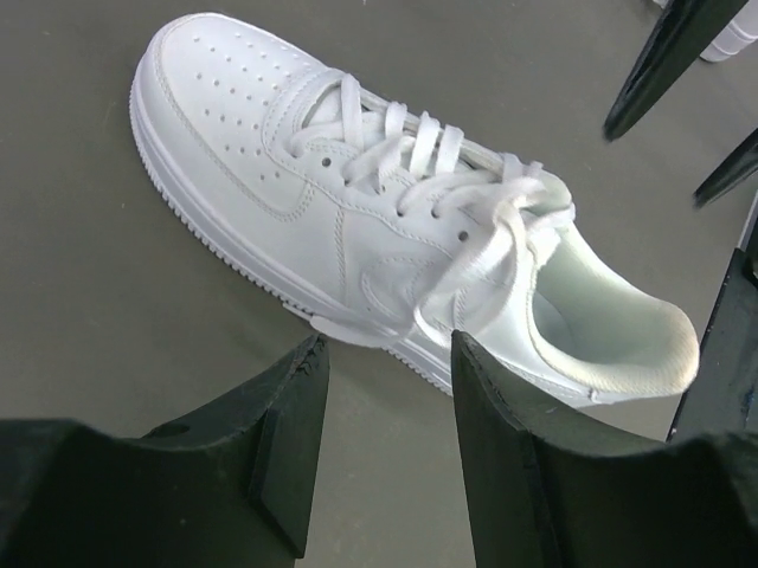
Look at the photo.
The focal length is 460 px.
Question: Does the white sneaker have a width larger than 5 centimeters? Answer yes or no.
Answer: yes

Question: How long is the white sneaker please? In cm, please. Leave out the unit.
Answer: 27.6

